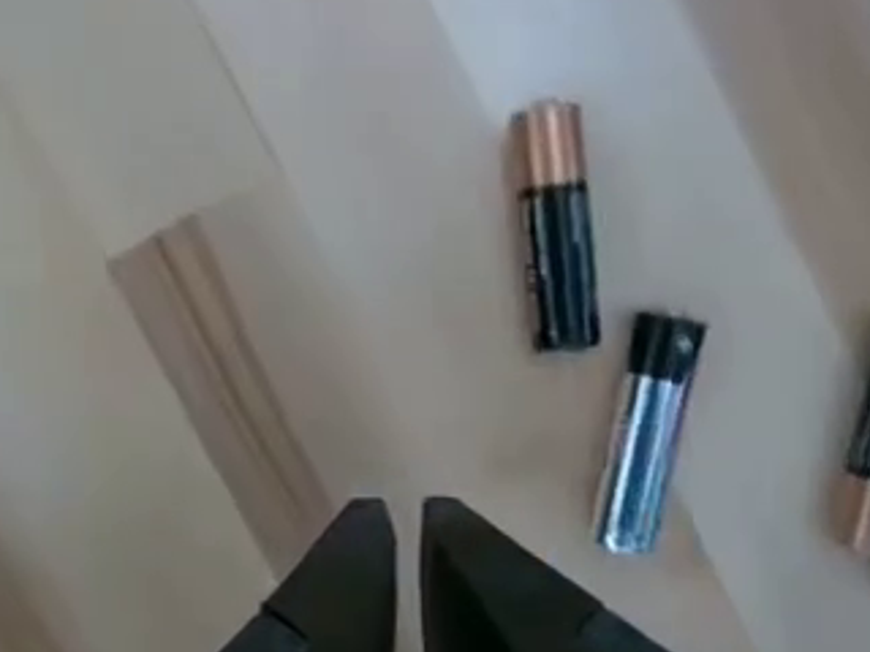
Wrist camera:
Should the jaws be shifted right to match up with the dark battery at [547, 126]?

yep

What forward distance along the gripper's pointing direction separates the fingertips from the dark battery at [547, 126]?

8.7cm

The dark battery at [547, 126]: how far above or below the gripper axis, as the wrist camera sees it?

4.4cm up

